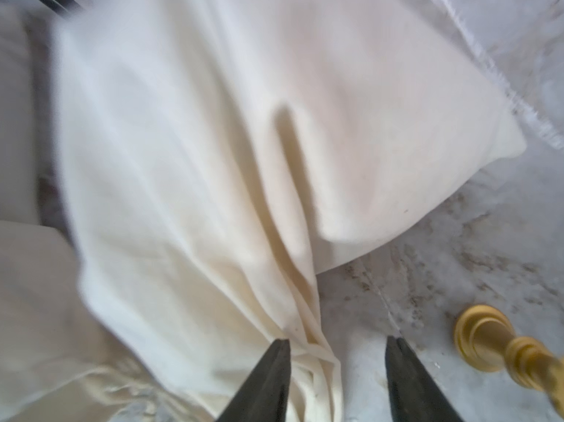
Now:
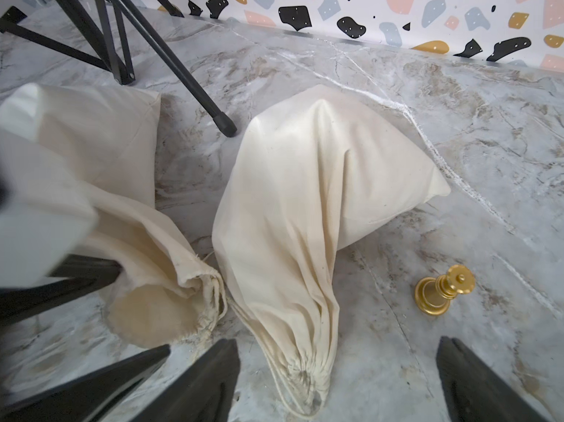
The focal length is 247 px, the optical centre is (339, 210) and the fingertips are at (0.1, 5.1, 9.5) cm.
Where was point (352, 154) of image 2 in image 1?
[300, 115]
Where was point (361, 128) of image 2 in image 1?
[336, 29]
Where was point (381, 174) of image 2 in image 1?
[395, 147]
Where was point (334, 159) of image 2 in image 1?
[252, 133]
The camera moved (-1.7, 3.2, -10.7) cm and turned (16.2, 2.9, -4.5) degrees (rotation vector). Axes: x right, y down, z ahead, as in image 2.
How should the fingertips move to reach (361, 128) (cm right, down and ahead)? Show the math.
Same point in image 1: (336, 29)
Lens distortion: small
With the camera's turn undone = (336, 29) rotated by (-16.2, -2.9, 4.5) degrees = (334, 120)
Disparity in x = 334 − 361 = -27 px
Pixels from centre = 334 − 339 = -5 px
Depth = (focal length × move right − pixels from centre × move ahead) / disparity = (247 × (-1.7) − (-5) × (-10.7)) / (-27) = (-419.9 − 53.5) / (-27) = -473.4 / (-27) = 17.5 cm
Right of the camera ≈ 1.5 cm
Down from the camera ≈ -5.4 cm
Offset = (right, down, depth) − fingertips = (1.5, -5.4, 17.5) − (0.1, 5.1, 9.5) = (1.4, -10.5, 8.0) cm
Between the fingers? no
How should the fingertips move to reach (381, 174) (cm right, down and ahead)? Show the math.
Same point in image 1: (395, 147)
Lens distortion: small
With the camera's turn undone = (395, 147) rotated by (-16.2, -2.9, 4.5) degrees = (382, 222)
Disparity in y = 222 − 174 = 48 px
Pixels from centre = 222 − 210 = 12 px
Depth = (focal length × move down − pixels from centre × move ahead) / disparity = (247 × 3.2 − 12 × (-10.7)) / 48 = (790.4 − (-128.4)) / 48 = 918.8 / 48 = 19.1 cm
Right of the camera ≈ 3.2 cm
Down from the camera ≈ -2.6 cm
Offset = (right, down, depth) − fingertips = (3.2, -2.6, 19.1) − (0.1, 5.1, 9.5) = (3.1, -7.7, 9.6) cm
Between the fingers? no
